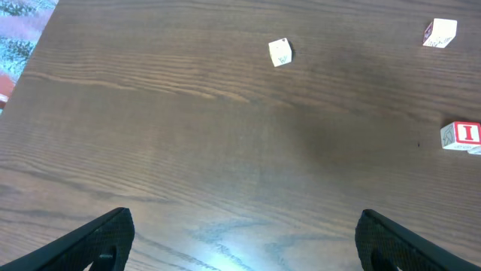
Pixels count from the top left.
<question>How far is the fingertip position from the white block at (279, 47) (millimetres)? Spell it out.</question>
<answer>Three hundred fifty-six millimetres</answer>
